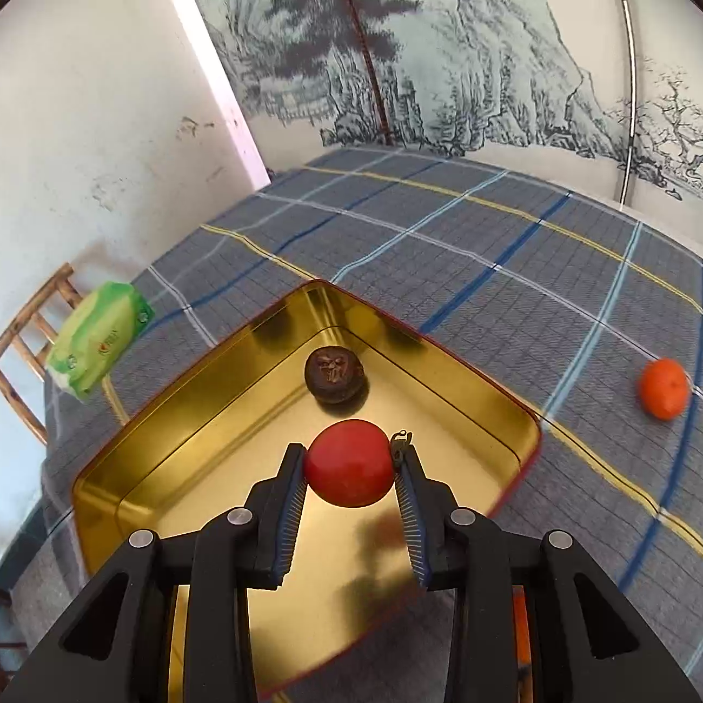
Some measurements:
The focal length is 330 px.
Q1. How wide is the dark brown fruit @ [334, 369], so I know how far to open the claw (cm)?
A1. The dark brown fruit @ [334, 369]: about 3.6 cm.

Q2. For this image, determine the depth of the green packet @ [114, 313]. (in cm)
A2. The depth is 28.7 cm.

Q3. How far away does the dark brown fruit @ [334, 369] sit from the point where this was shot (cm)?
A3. Somewhere near 20.1 cm.

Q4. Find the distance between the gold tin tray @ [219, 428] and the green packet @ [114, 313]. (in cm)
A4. Estimated: 19.6 cm.

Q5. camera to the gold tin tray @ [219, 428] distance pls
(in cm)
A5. Looks like 22.3 cm.

